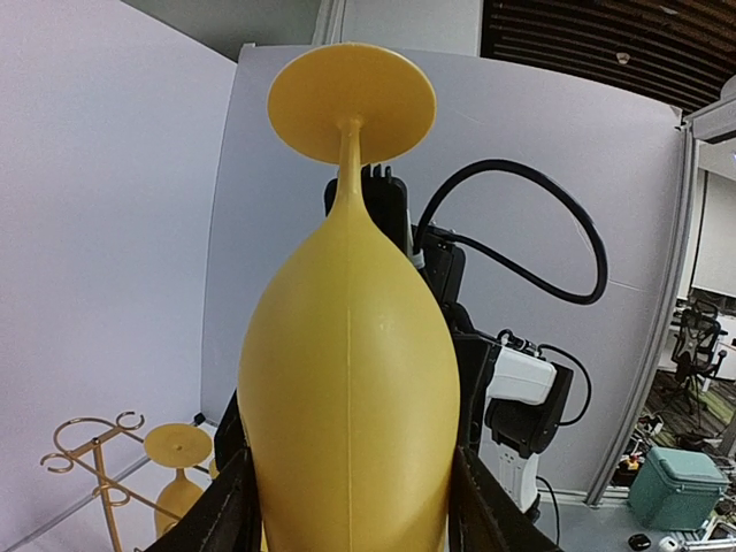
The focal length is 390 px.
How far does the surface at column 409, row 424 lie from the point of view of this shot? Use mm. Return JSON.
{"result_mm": 78}
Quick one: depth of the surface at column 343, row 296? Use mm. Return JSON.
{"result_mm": 83}
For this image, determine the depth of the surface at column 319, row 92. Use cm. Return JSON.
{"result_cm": 11.9}
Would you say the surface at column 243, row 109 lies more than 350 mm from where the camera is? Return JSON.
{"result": true}
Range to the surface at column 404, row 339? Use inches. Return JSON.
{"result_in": 3.3}
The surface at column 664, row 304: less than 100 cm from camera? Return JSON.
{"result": true}
